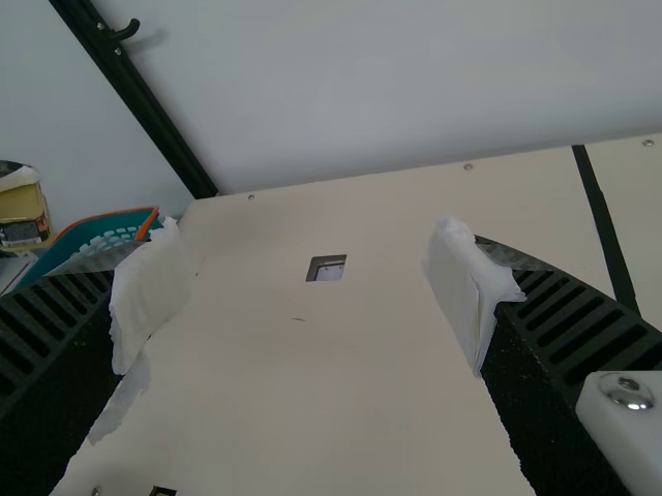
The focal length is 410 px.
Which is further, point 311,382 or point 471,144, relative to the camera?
point 471,144

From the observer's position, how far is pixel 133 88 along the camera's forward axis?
2.465ft

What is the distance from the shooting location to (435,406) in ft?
1.488

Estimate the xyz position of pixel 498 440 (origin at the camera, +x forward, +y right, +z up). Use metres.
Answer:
(0.410, 0.170, -0.198)

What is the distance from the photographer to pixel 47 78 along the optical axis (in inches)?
31.23

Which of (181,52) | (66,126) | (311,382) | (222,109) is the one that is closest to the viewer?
(311,382)

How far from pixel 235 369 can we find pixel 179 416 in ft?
0.317

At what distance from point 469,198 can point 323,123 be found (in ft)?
1.008

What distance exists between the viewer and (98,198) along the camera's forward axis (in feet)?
3.416

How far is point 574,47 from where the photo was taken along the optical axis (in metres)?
0.589

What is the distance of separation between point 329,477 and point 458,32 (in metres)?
0.630

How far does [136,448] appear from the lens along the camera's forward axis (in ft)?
1.788

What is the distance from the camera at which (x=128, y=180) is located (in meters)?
0.967

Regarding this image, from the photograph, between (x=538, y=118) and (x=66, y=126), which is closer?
(x=538, y=118)

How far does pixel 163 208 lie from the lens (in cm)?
101.9

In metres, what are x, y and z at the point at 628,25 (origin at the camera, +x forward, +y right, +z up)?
(0.558, 0.412, 0.308)

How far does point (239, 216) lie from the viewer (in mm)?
823

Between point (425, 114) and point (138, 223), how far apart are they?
66.4 cm

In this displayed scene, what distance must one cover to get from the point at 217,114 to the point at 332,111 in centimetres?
23.3

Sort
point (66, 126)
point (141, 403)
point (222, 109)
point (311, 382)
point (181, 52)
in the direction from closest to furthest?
point (311, 382) < point (141, 403) < point (181, 52) < point (222, 109) < point (66, 126)

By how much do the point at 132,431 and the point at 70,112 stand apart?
668mm

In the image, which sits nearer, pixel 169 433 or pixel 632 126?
pixel 169 433

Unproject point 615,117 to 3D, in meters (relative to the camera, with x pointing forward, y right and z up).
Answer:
(0.646, 0.458, 0.210)
